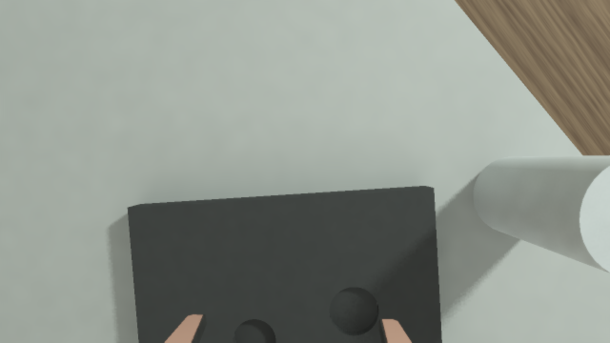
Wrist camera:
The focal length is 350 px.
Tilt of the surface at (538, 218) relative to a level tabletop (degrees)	90
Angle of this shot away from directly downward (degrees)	2
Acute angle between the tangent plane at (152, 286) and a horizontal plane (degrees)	0
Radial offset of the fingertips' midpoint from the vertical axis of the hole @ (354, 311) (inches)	1.3
